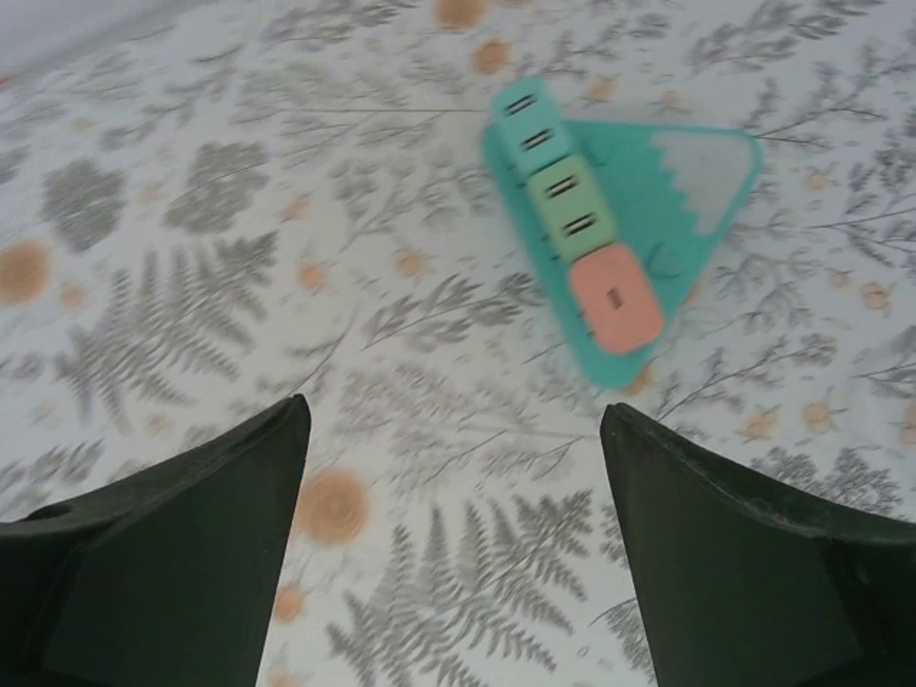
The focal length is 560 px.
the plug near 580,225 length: 4 cm
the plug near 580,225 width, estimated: 3 cm
